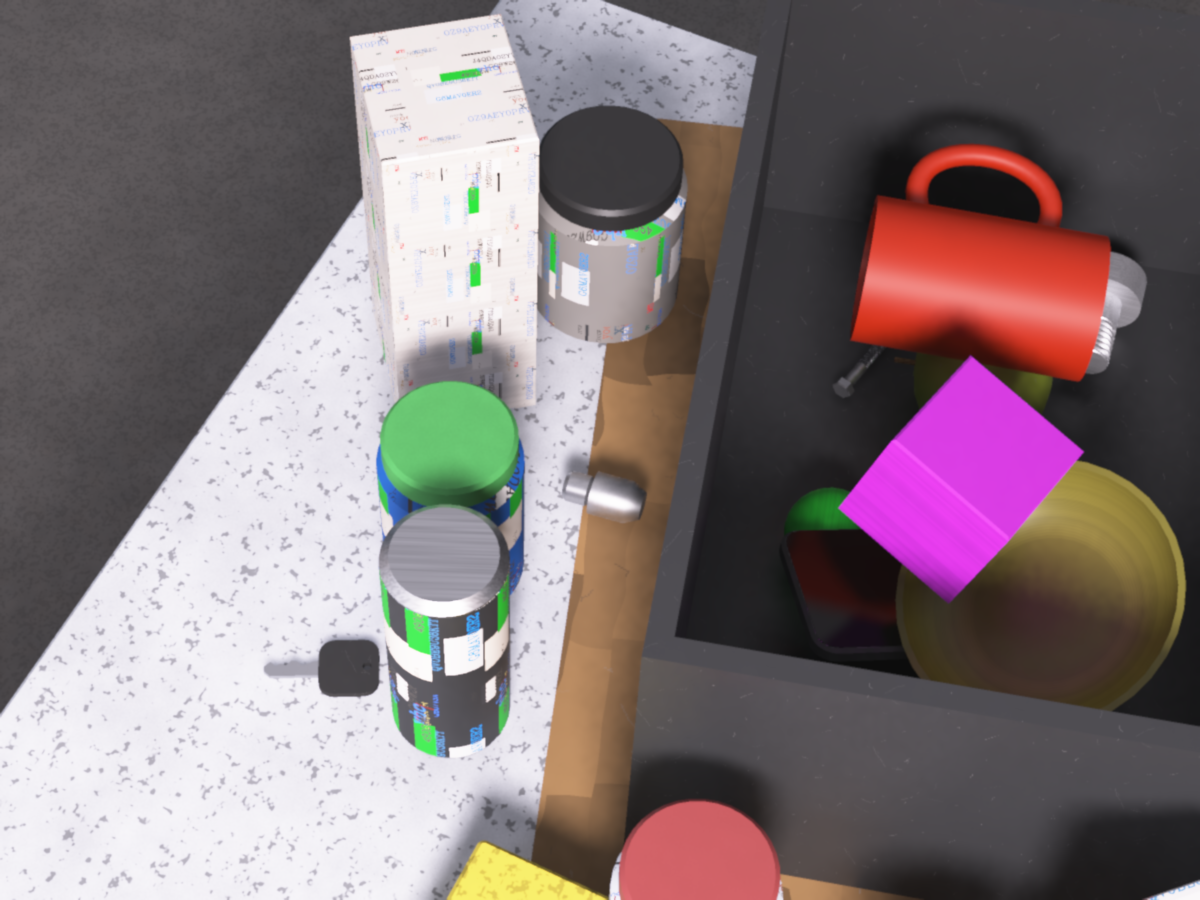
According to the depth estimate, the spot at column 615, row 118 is 109 cm from the camera.
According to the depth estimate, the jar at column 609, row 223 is 107 cm from the camera.
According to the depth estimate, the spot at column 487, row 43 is 99 cm from the camera.
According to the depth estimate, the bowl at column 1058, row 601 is 98 cm from the camera.
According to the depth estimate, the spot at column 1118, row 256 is 114 cm from the camera.
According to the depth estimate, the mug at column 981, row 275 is 100 cm from the camera.
